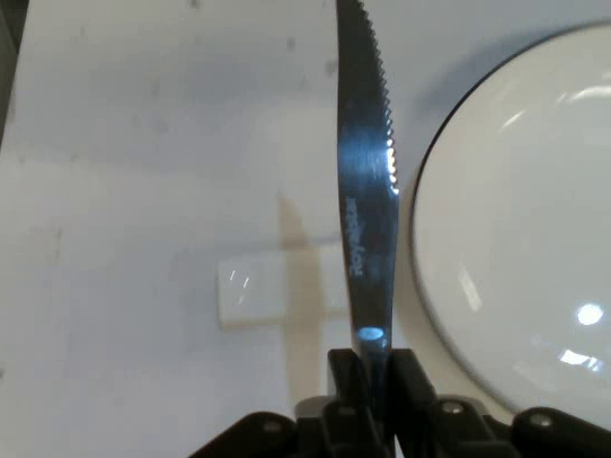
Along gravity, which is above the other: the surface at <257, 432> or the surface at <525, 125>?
surface at <257, 432>
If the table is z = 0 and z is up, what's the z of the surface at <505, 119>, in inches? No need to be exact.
1
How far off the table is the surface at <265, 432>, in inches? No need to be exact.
8
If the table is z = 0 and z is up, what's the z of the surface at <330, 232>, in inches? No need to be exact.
0
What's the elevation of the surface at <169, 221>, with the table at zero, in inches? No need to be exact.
0
